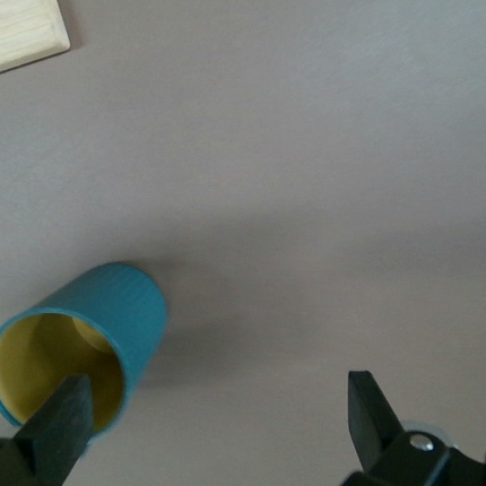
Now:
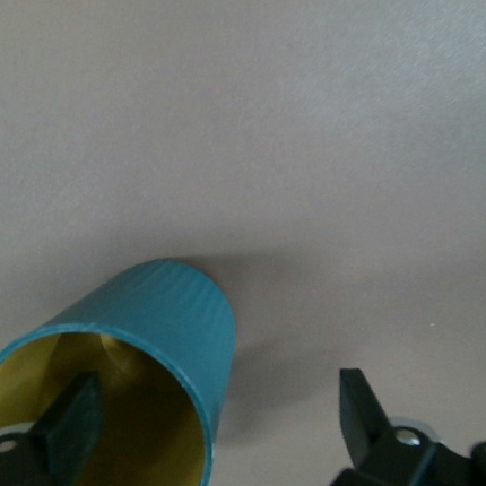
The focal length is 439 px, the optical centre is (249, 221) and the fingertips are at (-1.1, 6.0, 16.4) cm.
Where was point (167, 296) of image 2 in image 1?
[113, 290]
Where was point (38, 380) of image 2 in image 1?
[28, 344]
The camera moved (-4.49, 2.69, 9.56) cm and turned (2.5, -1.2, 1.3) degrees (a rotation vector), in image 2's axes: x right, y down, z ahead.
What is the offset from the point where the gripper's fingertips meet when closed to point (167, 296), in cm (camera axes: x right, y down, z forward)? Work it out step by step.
Same point in image 1: (113, 290)
Lens distortion: small
With the camera's turn undone = (113, 290) rotated by (-2.5, 1.2, -1.3) degrees = (124, 312)
Disparity in x = 124 − 167 = -43 px
Pixels from centre = 124 − 249 = -125 px
Depth = (focal length × move right − pixels from centre × move ahead) ÷ disparity = (439 × (-4.49) − (-125) × 9.56) ÷ (-43) = (-1971.11 − (-1195)) ÷ (-43) = -776.11 ÷ (-43) = 18.0 cm
Right of the camera = (x − centre x) × depth ÷ focal length = (167 − 249) × 18.0 ÷ 439 = -3.4 cm
Down from the camera = (y − centre y) × depth ÷ focal length = (296 − 221) × 18.0 ÷ 439 = 3.1 cm
From the fingertips = (right, down, depth) − fingertips = (-3.4, 3.1, 18.0) − (-1.1, 6.0, 16.4) = (-2.3, -2.9, 1.6) cm
Is that point where the fingertips would close? no
